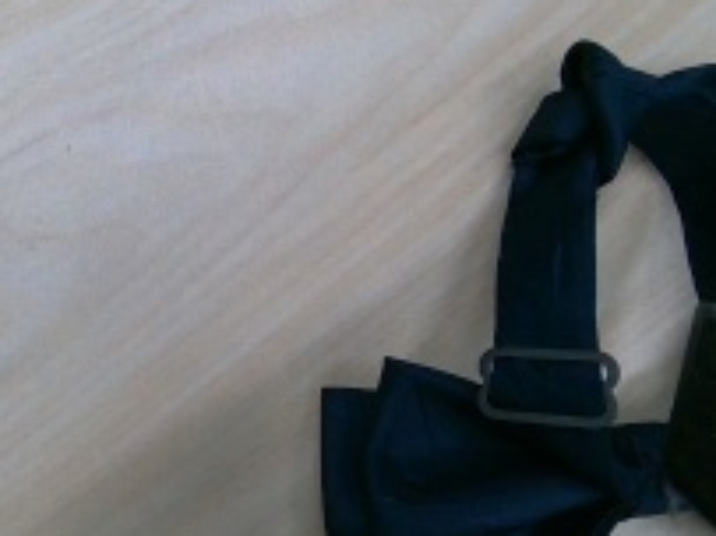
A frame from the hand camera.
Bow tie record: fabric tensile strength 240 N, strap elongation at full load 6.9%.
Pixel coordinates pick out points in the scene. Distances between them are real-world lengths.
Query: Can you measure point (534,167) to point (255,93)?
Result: roughly 2.3 inches
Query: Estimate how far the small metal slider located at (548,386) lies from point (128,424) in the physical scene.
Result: roughly 3.1 inches
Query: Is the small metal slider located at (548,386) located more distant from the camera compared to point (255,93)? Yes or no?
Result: no
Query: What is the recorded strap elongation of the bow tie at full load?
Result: It is 6.9%.
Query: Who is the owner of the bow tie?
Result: The photo cannot show that.
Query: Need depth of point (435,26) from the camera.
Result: roughly 6.7 inches
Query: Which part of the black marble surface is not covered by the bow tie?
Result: The surface is not black marble; it is pale with a wood-like grain, and its left side is uncovered.
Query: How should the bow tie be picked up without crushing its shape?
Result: It should be grasped gently by the strap so that the folded bow is not compressed.
